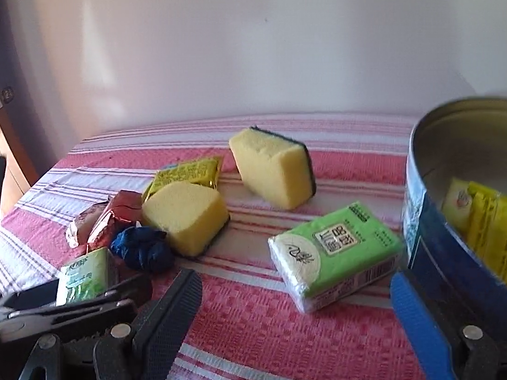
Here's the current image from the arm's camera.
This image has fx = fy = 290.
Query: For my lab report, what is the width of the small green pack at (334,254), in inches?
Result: About 2.5 inches
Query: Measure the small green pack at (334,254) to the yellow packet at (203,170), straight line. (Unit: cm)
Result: About 15.8 centimetres
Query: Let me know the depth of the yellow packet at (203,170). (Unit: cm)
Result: About 25.1 centimetres
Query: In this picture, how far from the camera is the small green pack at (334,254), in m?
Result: About 0.144 metres
